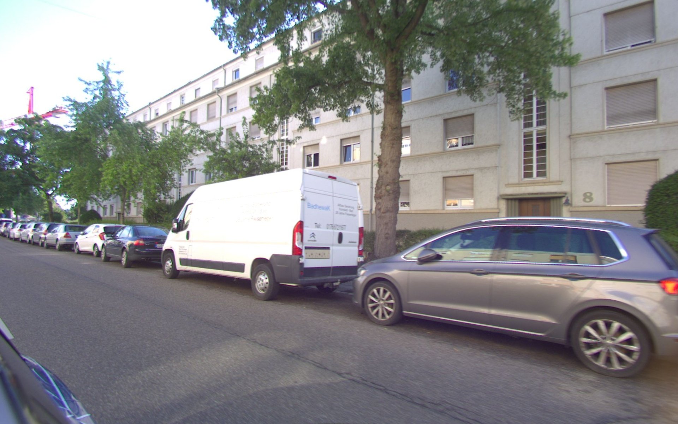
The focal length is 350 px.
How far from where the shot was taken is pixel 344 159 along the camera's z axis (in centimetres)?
2359

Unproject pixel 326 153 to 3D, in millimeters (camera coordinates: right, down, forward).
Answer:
(-483, -3835, 24078)

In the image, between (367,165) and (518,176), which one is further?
(367,165)

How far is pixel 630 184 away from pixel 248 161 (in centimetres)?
1596

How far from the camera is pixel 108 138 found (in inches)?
1091

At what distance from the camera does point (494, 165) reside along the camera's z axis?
55.0 ft

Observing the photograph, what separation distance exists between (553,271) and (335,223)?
12.9 feet

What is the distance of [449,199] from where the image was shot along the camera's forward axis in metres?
18.4

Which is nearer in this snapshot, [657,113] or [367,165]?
[657,113]

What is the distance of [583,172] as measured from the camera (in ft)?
47.6

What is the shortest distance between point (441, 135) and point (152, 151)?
20351 millimetres

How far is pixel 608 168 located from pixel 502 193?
403 cm

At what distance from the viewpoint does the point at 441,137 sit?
18595 millimetres

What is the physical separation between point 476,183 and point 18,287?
17.2 metres

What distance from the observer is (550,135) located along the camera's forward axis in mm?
15589

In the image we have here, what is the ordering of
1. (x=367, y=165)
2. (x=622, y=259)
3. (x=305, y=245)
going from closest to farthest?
(x=622, y=259)
(x=305, y=245)
(x=367, y=165)

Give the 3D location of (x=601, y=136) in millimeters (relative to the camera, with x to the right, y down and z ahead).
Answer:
(10737, -2890, 14142)

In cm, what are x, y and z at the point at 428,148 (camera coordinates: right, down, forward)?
(515, -327, 1904)

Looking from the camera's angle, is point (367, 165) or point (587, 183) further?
point (367, 165)

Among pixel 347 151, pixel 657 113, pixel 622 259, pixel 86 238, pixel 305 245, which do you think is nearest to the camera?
pixel 622 259

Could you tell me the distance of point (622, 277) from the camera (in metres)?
3.49

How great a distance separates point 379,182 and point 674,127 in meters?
11.2

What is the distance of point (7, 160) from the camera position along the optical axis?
40.0 metres
